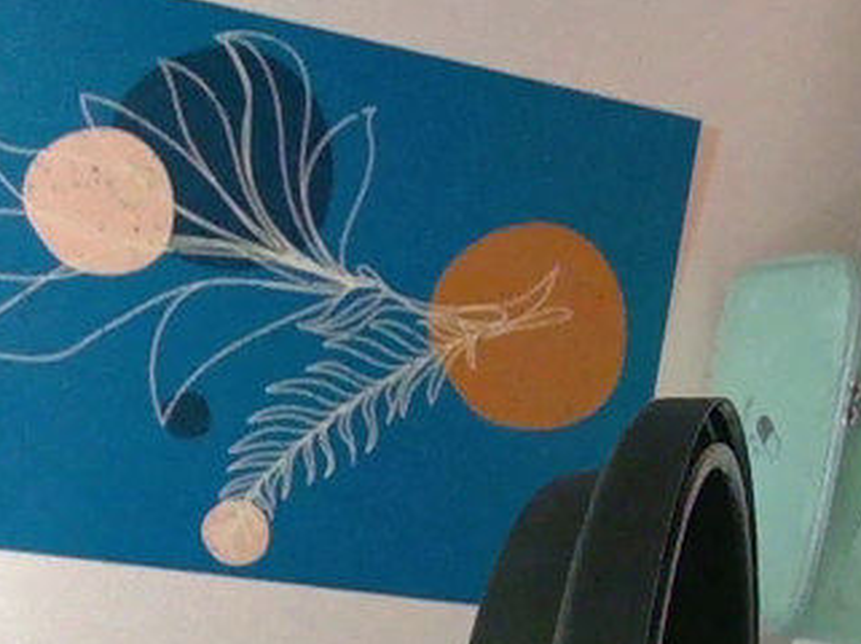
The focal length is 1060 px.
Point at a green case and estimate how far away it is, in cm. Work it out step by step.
Location: (846, 355)
Opposite edges: (794, 633), (858, 263)
Span in pixels = √((858 - 794)² + (633 - 263)²) = 375 px
True span ≈ 23.8 cm
Distance from the camera = focal length × true span / span in pixels = 1060 × 23.8 / 375 = 67.3 cm
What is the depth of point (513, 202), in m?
0.82
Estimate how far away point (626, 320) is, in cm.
84.8
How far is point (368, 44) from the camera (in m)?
0.78
